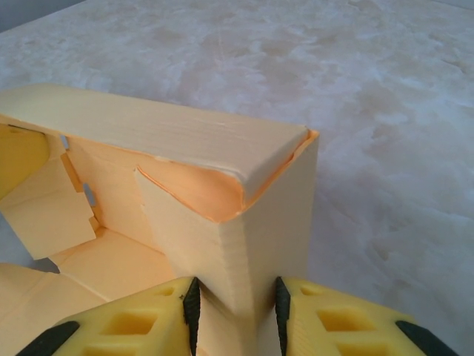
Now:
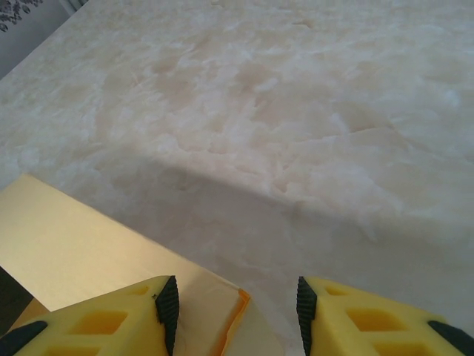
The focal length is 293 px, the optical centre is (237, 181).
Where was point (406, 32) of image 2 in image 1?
out of view
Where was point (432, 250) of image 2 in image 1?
out of view
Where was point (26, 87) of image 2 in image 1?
[121, 11]
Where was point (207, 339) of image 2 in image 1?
moved
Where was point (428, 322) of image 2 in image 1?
on the gripper
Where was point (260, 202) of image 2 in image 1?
[349, 259]
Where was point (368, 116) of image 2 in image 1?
out of view
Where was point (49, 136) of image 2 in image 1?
[127, 72]
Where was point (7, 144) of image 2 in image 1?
[82, 61]
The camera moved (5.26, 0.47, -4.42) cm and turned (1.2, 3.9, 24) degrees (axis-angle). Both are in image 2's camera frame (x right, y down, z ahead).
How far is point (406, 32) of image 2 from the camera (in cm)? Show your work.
Match in image 1: out of view, so can't triangulate
Estimated depth ≈ 27.8 cm
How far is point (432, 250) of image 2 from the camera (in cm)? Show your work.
Match in image 1: out of view, so can't triangulate
Estimated depth ≈ 17.2 cm
